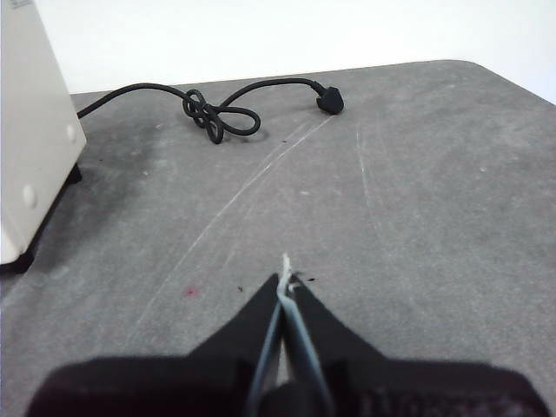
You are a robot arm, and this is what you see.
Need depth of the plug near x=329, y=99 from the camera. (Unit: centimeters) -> About 52.8 cm.
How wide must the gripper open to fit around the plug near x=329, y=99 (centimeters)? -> About 3.1 cm, judging by the image.
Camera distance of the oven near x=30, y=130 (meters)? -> Maybe 0.315 m.
